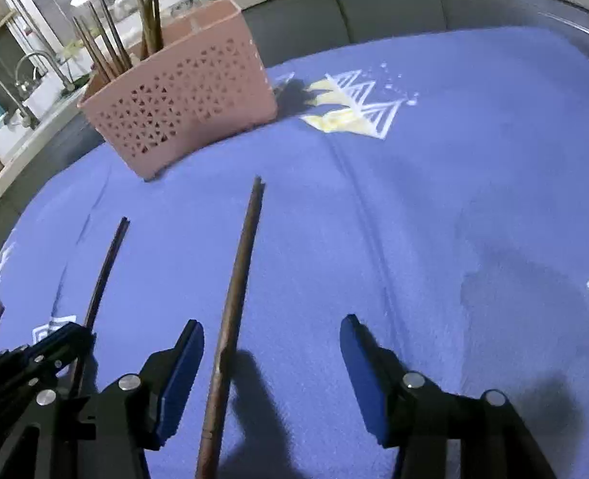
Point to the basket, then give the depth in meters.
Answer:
(181, 106), 0.221 meters

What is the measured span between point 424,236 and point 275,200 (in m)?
0.093

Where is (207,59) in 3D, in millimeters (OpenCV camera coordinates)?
(-66, -144, 198)

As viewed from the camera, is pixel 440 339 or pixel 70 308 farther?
pixel 70 308

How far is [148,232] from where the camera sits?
0.702ft

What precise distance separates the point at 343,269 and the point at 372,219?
32 mm

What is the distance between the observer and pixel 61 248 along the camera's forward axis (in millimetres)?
256

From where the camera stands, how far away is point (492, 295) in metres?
0.110

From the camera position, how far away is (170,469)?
0.340 ft

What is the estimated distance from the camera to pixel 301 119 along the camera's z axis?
0.235 meters

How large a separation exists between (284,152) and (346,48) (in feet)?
0.816

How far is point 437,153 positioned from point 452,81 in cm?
11.5

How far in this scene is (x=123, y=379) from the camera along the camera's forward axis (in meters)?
0.069

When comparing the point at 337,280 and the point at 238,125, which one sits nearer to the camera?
the point at 337,280

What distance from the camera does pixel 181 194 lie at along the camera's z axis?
0.228 m

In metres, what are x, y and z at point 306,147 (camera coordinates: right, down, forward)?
(0.009, -0.067, 0.209)

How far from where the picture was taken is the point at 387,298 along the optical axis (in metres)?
0.127

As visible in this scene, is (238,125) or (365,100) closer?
(365,100)
